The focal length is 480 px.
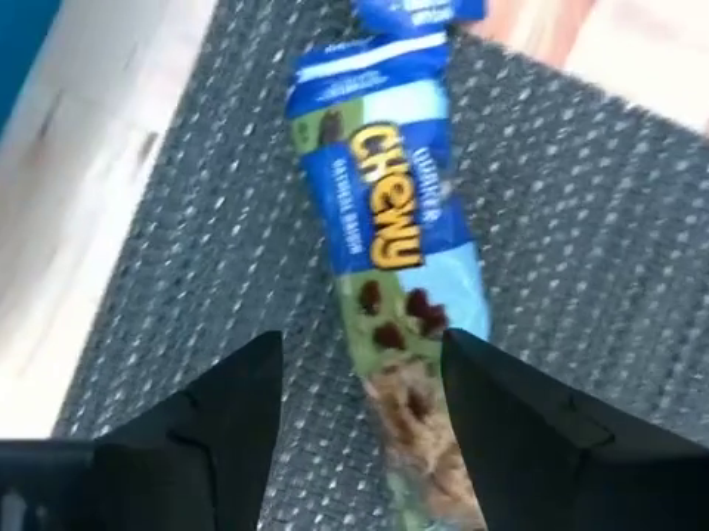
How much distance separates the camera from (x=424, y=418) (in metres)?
0.112

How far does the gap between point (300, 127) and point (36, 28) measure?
2.87 inches

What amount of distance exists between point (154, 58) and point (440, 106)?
76mm

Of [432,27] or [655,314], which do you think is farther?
[655,314]

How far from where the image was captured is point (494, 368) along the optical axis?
0.085 metres

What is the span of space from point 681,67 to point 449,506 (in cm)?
13.5

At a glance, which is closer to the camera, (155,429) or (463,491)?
(155,429)

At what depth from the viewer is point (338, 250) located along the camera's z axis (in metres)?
0.114

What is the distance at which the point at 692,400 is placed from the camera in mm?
144

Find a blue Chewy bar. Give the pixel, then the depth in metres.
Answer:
[393, 266], 0.112 metres

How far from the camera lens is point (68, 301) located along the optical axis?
0.405ft

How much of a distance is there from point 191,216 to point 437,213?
0.065 meters

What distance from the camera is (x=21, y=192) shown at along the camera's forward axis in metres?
0.121

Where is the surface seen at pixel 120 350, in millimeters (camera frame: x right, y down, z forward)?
(-64, 23, 125)

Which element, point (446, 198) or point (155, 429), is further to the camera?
point (446, 198)

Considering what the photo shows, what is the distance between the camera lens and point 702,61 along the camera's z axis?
0.140m

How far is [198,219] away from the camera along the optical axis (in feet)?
0.414

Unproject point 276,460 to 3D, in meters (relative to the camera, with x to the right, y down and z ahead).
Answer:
(-0.022, 0.055, 0.131)
